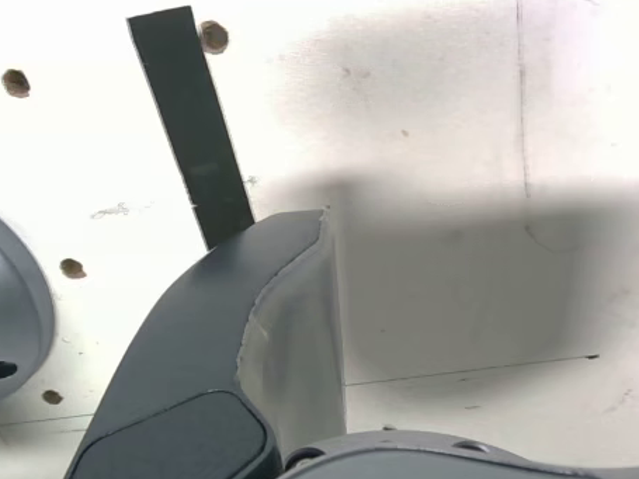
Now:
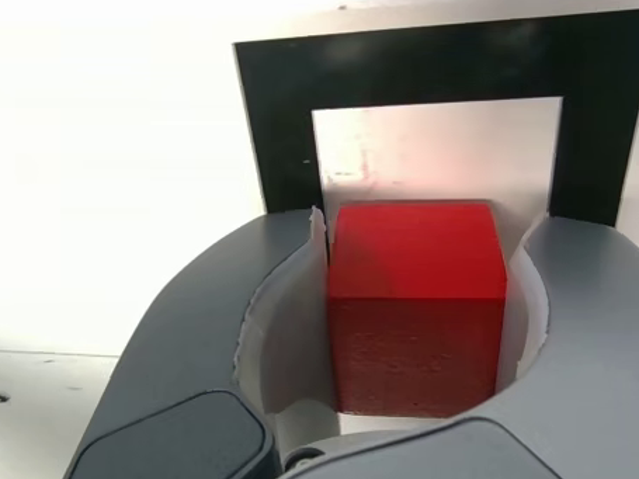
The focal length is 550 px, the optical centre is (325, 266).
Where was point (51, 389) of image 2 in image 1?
[449, 410]
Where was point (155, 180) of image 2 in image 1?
out of view
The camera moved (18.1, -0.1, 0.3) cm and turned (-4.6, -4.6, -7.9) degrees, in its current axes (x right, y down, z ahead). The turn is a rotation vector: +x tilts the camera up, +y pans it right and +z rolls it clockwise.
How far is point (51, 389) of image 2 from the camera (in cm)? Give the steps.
Match in image 1: (449, 410)
Lens distortion: small
Corrected for the turn = (449, 410) rotated by (4.6, 4.6, 7.9) degrees = (475, 385)
Shift in x = 475 - 51 = 424 px
Pixels from centre = 475 - 325 = 150 px
Depth = (focal length × move right - pixels from centre × move ahead) / shift = (550 × 18.1 - 150 × 0.3) / 424 = (9955 - 45) / 424 = 9910 / 424 = 23.4 cm
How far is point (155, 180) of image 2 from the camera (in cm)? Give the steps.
Match in image 1: out of view, so can't triangulate
Depth by eye ≈ 16.3 cm
